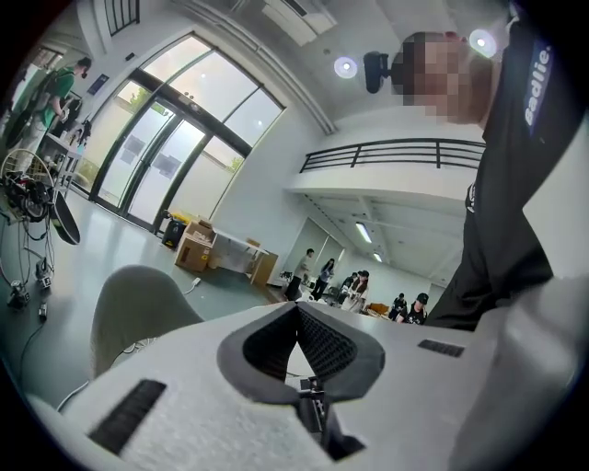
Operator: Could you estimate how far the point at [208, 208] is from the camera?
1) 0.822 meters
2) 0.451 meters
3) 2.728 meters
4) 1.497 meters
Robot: 3
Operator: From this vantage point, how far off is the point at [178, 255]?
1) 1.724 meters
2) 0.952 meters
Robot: 1
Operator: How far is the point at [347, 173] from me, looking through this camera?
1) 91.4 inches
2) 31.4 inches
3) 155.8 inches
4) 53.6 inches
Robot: 1
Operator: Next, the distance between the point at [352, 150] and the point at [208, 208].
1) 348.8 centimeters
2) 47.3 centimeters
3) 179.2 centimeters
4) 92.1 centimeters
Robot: 1
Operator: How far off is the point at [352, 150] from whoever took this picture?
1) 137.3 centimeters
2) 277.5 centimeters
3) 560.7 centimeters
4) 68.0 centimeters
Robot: 2
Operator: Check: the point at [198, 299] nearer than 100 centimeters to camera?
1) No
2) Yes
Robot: 1
